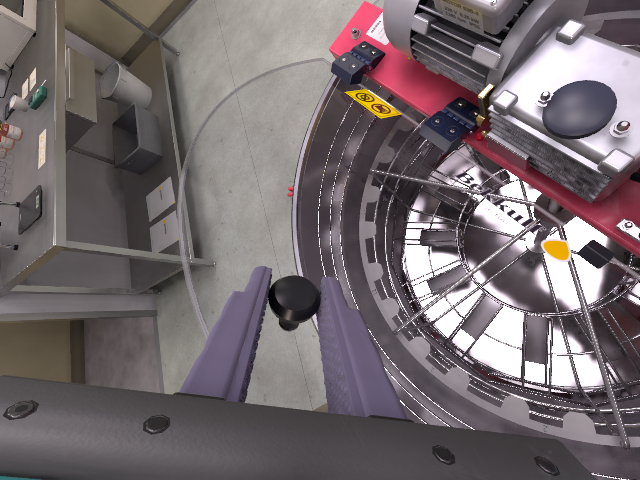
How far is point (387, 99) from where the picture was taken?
0.669m

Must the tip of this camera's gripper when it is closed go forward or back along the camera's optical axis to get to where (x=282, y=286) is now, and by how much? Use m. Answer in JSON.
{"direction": "back", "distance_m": 0.021}

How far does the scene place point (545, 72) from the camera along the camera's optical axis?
0.939 feet

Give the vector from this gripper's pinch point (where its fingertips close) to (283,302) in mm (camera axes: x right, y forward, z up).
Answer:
(-4, -27, -3)

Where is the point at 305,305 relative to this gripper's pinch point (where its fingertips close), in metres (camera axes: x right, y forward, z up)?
(0.008, -0.026, -0.005)

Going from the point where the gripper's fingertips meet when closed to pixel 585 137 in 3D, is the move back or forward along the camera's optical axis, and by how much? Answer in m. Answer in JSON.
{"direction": "forward", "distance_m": 0.058}

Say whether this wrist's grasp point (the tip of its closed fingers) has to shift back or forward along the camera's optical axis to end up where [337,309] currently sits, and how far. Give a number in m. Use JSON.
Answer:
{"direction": "back", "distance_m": 0.048}

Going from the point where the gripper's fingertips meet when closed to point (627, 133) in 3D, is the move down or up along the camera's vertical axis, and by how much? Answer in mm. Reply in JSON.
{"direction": "up", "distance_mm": 112}

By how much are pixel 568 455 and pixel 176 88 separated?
3.196 meters

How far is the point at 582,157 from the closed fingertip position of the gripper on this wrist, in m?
0.264

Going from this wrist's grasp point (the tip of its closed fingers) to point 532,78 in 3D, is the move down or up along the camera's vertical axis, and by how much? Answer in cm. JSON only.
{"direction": "up", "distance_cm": 17.7}

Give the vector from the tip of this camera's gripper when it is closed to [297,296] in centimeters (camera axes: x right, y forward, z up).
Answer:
(0.4, -2.5, 0.0)

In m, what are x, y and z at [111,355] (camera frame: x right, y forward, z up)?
(-1.652, 2.549, -0.915)

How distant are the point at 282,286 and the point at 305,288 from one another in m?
0.013

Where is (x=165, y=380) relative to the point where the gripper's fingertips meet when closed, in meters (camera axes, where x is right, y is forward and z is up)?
(-1.032, 1.978, -0.922)

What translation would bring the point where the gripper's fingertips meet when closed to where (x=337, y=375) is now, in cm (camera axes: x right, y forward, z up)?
(2.3, -8.7, -1.8)

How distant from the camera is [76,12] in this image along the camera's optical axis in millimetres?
2655

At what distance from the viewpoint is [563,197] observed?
1.129 feet

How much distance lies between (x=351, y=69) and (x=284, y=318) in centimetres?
42.5

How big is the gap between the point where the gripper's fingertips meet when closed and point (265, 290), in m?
0.043
